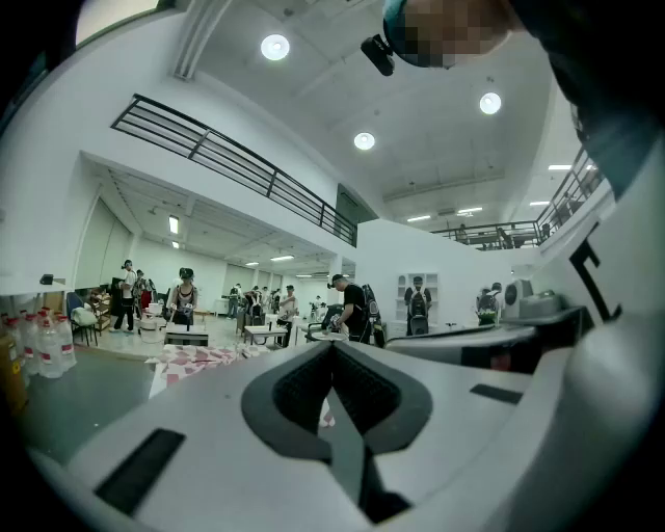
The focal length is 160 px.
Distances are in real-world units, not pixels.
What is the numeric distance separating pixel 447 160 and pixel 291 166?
17.870 ft

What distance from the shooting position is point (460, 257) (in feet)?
10.272

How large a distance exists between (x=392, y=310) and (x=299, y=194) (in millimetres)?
3575

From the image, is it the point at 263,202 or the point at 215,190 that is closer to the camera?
the point at 215,190

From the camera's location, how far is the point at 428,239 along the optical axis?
12.050 ft

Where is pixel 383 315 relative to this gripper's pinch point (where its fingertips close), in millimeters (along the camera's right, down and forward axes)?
(1311, 1205, 3617)

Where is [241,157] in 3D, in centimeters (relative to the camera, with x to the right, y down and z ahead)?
(-163.2, -196.9, 230.1)

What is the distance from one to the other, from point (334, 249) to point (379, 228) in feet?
5.605

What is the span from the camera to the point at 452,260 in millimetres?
3216

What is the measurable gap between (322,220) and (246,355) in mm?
3671

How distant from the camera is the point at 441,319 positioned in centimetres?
299.7

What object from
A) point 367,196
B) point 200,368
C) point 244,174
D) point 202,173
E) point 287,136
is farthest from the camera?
point 367,196

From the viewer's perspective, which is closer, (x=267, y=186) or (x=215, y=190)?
(x=215, y=190)

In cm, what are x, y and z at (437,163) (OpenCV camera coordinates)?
(395.4, -377.8, 456.2)

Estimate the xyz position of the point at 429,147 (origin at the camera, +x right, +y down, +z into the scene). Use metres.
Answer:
(3.288, -3.963, 4.003)

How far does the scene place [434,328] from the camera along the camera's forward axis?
2996 millimetres

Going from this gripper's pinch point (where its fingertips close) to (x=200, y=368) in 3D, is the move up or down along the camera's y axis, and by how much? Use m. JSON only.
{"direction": "down", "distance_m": 0.466}

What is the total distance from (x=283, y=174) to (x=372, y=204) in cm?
433.7

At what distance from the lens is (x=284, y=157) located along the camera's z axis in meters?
3.169

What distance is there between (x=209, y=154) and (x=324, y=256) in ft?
13.251

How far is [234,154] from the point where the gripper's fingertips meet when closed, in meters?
3.409

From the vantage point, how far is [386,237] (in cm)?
441.9

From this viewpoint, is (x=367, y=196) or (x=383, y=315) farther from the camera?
(x=367, y=196)

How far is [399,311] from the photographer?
3.546 m

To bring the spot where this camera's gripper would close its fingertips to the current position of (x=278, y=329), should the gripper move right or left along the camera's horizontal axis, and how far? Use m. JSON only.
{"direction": "left", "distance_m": 1.008}

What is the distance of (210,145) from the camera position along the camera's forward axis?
1.883m

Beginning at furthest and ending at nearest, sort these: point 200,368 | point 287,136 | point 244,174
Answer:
1. point 287,136
2. point 244,174
3. point 200,368
